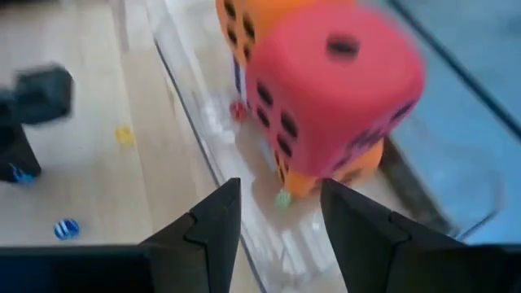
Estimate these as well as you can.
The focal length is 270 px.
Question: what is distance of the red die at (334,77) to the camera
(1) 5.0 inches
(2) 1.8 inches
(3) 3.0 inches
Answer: (1) 5.0 inches

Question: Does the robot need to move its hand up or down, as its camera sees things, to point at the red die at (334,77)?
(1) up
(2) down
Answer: (1) up

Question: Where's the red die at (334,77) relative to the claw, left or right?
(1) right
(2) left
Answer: (1) right

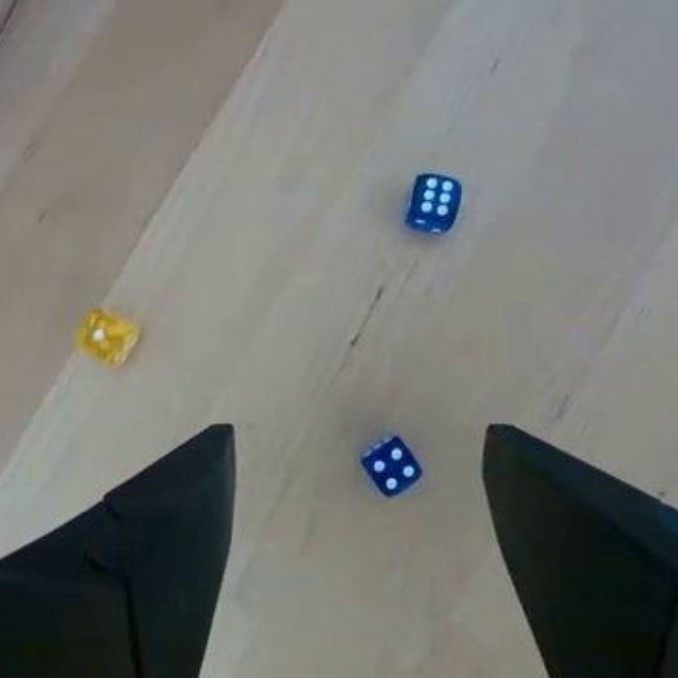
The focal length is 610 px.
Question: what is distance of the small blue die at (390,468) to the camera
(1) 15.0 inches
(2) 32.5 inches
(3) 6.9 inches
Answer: (3) 6.9 inches

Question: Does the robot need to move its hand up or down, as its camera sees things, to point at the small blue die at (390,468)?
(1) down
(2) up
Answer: (1) down

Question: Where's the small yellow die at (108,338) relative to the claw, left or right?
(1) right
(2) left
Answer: (2) left

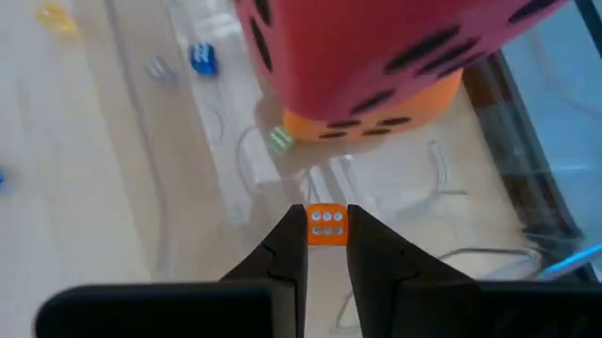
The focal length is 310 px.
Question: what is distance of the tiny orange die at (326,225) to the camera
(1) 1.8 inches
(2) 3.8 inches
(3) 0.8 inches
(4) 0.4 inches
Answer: (2) 3.8 inches

